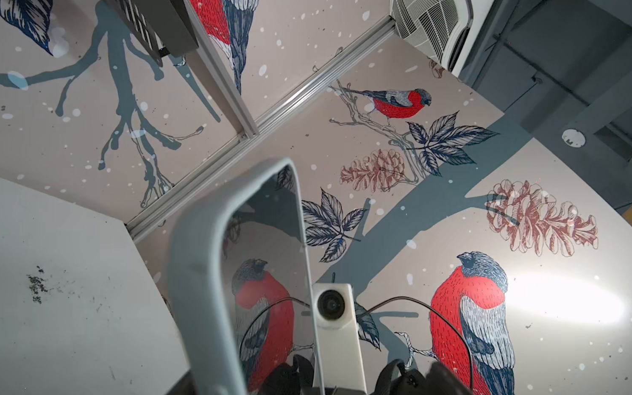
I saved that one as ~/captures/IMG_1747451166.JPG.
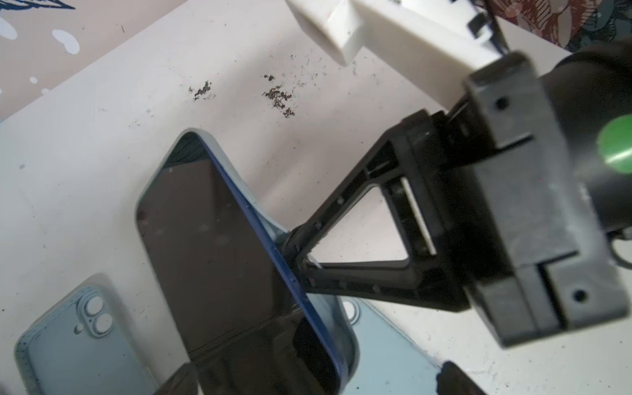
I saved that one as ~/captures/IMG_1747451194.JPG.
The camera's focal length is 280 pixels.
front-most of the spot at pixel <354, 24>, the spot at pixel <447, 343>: the spot at pixel <354, 24>
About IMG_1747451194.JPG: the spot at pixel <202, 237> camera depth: 144 mm
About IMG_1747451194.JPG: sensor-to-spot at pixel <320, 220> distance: 121 mm
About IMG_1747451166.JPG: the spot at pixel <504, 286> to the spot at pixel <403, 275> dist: 218 mm
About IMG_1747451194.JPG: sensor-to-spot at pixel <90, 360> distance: 221 mm
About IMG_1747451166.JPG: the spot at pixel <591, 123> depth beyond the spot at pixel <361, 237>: 1170 mm
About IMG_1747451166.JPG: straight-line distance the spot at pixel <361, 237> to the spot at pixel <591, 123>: 2107 mm
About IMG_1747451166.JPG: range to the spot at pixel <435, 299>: 638 mm
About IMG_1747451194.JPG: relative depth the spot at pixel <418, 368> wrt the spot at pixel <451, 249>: 120 mm
